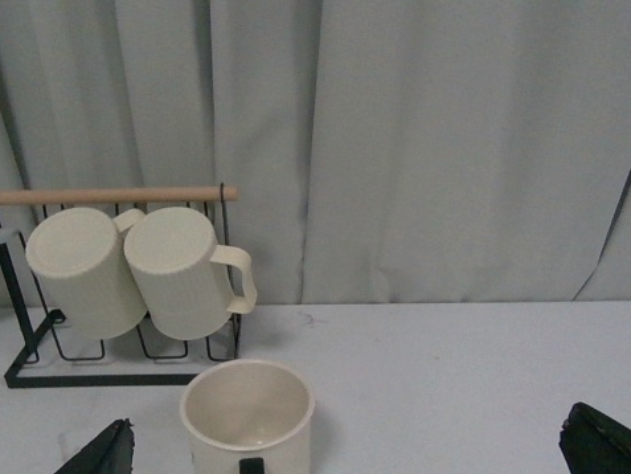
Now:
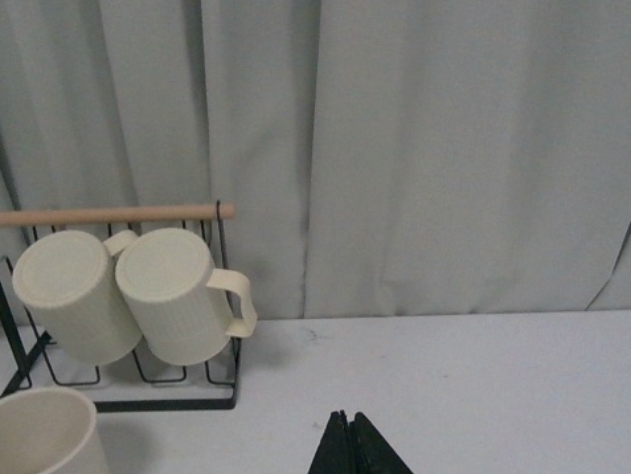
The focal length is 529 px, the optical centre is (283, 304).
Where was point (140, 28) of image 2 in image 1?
[152, 18]
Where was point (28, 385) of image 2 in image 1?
[35, 360]
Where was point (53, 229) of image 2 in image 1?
[63, 208]
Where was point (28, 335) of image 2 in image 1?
[36, 315]
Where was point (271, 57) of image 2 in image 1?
[275, 49]
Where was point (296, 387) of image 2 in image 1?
[293, 366]
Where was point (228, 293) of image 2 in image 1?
[229, 268]
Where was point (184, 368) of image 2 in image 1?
[186, 344]
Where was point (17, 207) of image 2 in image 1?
[29, 188]
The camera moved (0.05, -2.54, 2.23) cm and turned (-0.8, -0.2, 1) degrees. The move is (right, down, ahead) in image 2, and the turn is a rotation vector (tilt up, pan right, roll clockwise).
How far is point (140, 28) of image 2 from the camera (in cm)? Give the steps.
Match in image 1: (152, 18)
Lens distortion: small
Corrected for the turn = (152, 18) rotated by (0.8, 0.2, -1) degrees = (148, 11)
Disparity in y = 11 - 28 = -17 px
Pixels from centre = 11 - 304 = -293 px
Depth = (focal length * move down - pixels from centre * move ahead) / disparity = (529 * (-2.54) - (-293) * 2.23) / (-17) = (-1343.66 - (-653.39)) / (-17) = -690.27 / (-17) = 40.6 cm
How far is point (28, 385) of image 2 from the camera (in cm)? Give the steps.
Match in image 1: (35, 360)
Lens distortion: small
Corrected for the turn = (35, 360) rotated by (0.8, 0.2, -1) degrees = (39, 357)
Disparity in y = 357 - 385 = -28 px
Pixels from centre = 357 - 304 = 53 px
Depth = (focal length * move down - pixels from centre * move ahead) / disparity = (529 * (-2.54) - 53 * 2.23) / (-28) = (-1343.66 - 118.19) / (-28) = -1461.85 / (-28) = 52.2 cm
